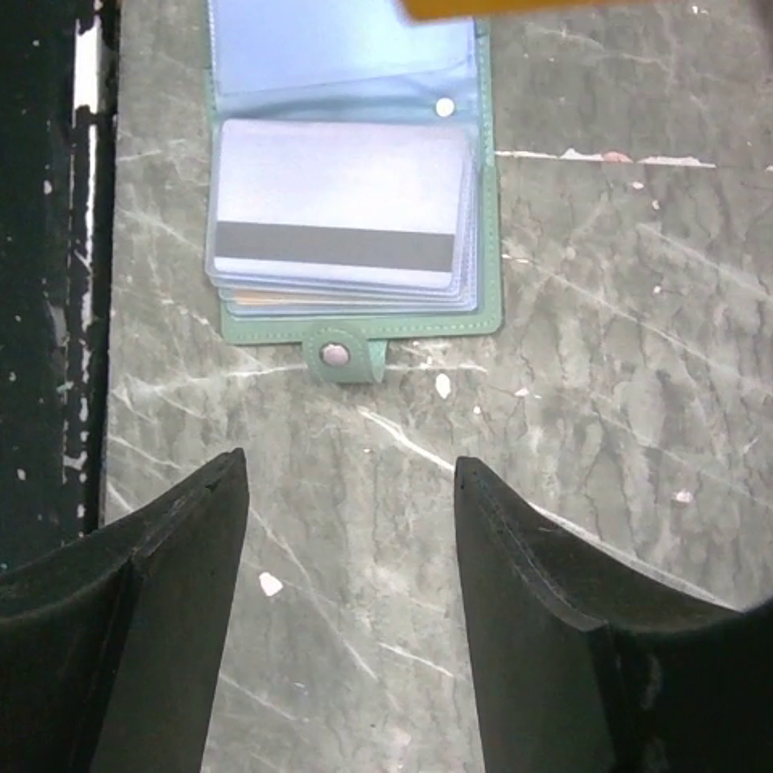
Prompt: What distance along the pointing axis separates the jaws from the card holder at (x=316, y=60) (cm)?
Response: approx. 16.2 cm

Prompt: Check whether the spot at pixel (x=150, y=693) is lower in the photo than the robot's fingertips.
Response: yes

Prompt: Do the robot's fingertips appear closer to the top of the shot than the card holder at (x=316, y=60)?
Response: no

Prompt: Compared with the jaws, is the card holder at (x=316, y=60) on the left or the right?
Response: left

